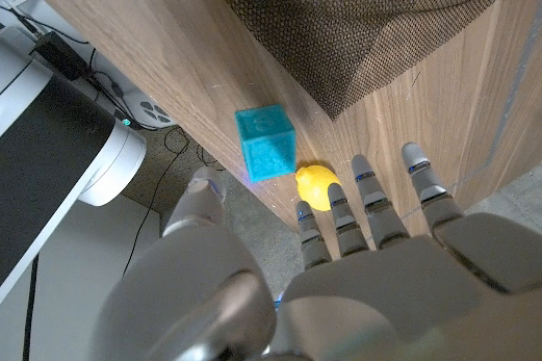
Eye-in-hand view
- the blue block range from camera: 0.242 m
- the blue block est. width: 0.055 m
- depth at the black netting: 0.254 m
